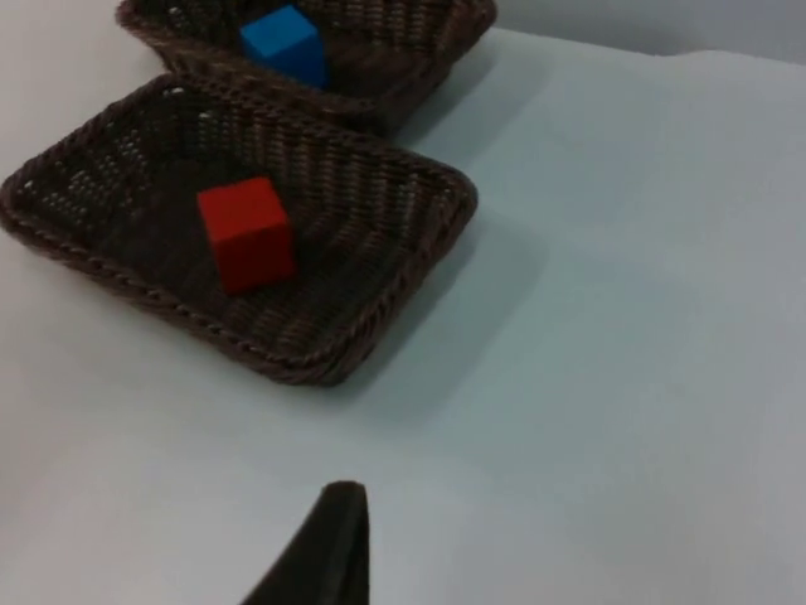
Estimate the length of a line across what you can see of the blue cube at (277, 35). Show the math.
Real size ≈ 6.6 cm
Edge pixels: (249, 23), (323, 55)
Size in pixels = sqrt((323 - 249)^2 + (55 - 23)^2) = 81 px
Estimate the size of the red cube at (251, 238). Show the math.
Real size ≈ 6.8 cm
Edge pixels: (235, 184), (264, 283)
Size in pixels = sqrt((264 - 235)^2 + (283 - 184)^2) = 103 px
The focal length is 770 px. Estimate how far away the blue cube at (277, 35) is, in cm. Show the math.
Depth = focal length * real size / size in pixels = 770 * 6.6 / 81 = 62.7 cm
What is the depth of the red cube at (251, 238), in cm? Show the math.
Depth = focal length * real size / size in pixels = 770 * 6.8 / 103 = 50.8 cm
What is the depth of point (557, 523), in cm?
40.9
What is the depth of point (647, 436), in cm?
44.2
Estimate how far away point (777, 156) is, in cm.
60.1
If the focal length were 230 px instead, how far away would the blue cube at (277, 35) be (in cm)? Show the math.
Depth = focal length * real size / size in pixels = 230 * 6.6 / 81 = 18.7 cm
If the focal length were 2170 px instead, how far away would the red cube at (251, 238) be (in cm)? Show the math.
Depth = focal length * real size / size in pixels = 2170 * 6.8 / 103 = 143.3 cm
